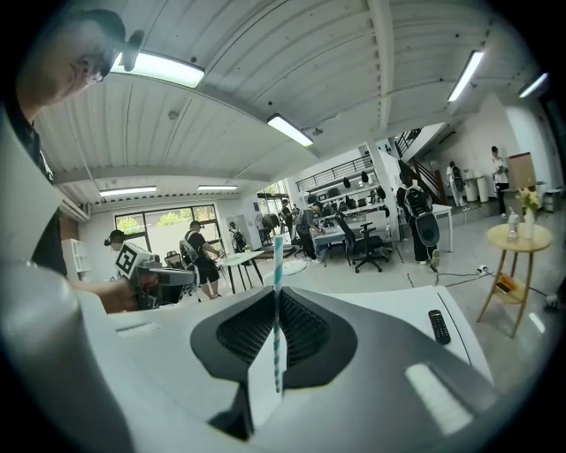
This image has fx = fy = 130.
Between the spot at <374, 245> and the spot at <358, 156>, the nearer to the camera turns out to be the spot at <374, 245>.
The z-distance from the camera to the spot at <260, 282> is 2.64 meters.
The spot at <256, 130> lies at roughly 2.09 meters from the camera.
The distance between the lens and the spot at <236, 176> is 3.47 meters.
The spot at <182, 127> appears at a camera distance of 1.43 meters.
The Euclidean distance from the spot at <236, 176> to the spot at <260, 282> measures 2.77 meters.
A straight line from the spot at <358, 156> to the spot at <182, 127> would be 9.02 meters long.
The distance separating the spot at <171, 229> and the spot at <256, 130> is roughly 4.16 meters.
